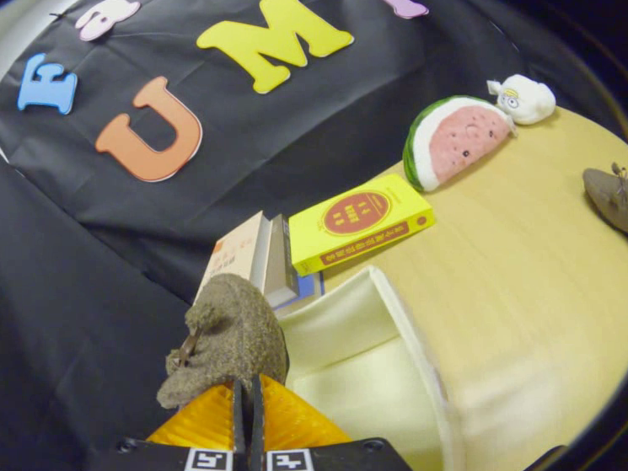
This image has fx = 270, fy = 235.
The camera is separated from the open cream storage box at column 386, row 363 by 320 mm.
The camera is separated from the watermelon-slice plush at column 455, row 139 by 461 mm.
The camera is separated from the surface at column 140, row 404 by 559 mm.
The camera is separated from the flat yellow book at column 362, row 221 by 513 mm.
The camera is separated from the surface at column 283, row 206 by 829 mm.
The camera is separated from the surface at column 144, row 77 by 552 mm.
